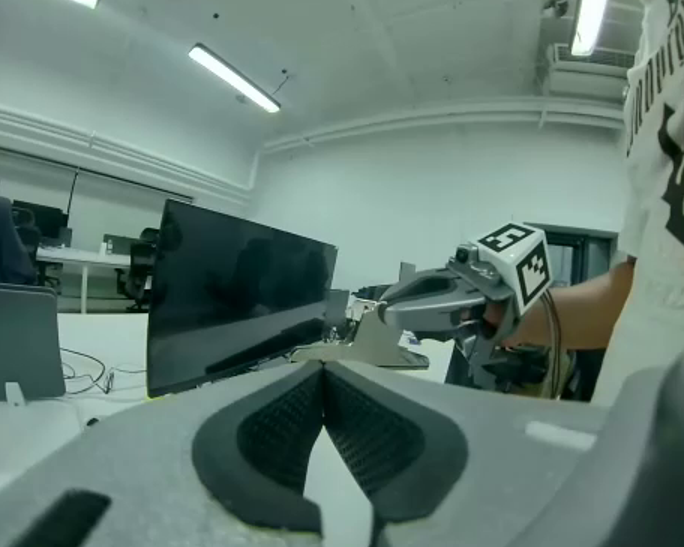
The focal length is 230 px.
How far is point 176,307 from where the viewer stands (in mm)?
342

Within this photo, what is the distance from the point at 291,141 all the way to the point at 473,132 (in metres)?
2.518

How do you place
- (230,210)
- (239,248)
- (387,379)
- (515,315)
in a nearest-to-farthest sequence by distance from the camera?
1. (387,379)
2. (515,315)
3. (239,248)
4. (230,210)

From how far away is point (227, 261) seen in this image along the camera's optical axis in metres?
0.423

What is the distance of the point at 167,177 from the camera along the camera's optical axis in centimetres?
249.7

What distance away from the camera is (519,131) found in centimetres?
191.5

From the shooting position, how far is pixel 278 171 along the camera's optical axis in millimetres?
3397

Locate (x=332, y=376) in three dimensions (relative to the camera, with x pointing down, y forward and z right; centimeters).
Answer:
(4.9, 10.4, -0.4)

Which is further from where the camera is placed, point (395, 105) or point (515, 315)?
point (395, 105)

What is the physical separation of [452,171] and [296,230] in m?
2.183

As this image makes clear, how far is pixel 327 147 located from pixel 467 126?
1884 millimetres

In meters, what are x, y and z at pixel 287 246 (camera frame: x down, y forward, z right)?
(-0.071, 0.583, -0.144)

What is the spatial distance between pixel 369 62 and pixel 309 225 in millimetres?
2229

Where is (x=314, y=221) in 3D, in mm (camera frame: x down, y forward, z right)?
(-730, 3065, -382)

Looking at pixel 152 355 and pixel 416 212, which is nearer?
pixel 152 355

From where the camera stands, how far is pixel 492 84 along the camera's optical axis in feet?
6.301

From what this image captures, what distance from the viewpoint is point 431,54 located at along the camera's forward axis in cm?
174.5

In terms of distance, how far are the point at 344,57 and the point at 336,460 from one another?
3247 millimetres

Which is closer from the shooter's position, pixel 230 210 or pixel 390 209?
pixel 390 209

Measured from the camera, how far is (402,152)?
8.284 feet

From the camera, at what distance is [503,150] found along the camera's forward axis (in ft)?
6.632

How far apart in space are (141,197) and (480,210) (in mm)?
4433

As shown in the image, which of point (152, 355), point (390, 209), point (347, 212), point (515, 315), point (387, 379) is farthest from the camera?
point (347, 212)
